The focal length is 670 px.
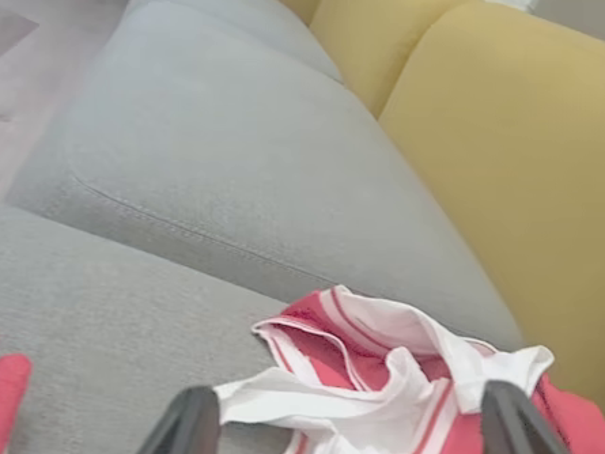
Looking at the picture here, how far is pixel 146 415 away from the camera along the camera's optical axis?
28.4 cm

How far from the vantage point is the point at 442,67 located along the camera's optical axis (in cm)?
141.9

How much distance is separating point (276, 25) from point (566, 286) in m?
1.41

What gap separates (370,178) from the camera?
892mm

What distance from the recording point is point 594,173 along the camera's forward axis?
830mm

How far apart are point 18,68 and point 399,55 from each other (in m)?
0.95

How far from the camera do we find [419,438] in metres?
0.33

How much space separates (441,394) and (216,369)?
120mm

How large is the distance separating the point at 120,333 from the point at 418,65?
4.391 feet

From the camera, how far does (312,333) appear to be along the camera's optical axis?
41.1 centimetres

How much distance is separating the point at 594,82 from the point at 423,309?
481 mm

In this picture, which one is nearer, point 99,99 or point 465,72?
point 99,99

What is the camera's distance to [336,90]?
4.807 feet

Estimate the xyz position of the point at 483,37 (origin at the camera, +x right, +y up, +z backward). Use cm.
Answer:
(34.6, 35.6, -132.3)

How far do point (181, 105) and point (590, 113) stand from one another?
0.53 m

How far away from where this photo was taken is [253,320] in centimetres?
42.0

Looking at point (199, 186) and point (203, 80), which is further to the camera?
point (203, 80)

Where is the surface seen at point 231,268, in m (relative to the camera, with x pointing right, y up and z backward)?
(-0.063, -0.039, -0.610)

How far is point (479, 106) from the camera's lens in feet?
3.95

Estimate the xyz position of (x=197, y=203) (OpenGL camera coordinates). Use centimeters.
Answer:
(-9.4, 2.0, -62.6)

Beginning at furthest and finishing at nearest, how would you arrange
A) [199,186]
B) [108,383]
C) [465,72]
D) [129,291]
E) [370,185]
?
[465,72], [370,185], [199,186], [129,291], [108,383]

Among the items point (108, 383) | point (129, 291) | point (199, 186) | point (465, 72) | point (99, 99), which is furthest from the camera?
point (465, 72)

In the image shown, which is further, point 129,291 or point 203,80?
point 203,80
